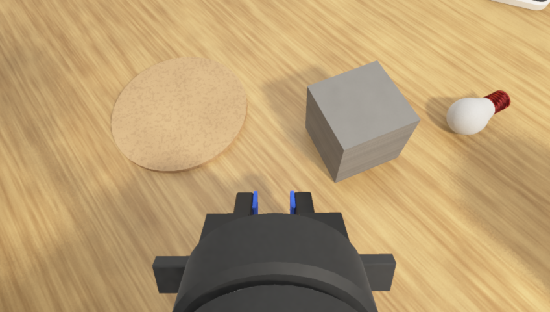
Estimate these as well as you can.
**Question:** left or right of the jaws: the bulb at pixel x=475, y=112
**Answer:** That's right.

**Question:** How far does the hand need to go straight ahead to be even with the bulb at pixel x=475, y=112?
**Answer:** 5.1 centimetres or so.

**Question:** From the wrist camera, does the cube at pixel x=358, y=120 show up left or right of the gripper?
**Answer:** Going by the photo, right.

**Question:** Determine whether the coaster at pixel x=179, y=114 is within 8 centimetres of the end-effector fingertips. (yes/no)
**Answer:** No

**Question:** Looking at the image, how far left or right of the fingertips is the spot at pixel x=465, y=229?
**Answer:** 11.7 centimetres right, roughly.

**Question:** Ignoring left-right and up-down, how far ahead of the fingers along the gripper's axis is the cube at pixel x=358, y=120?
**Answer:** Still 2.6 centimetres.

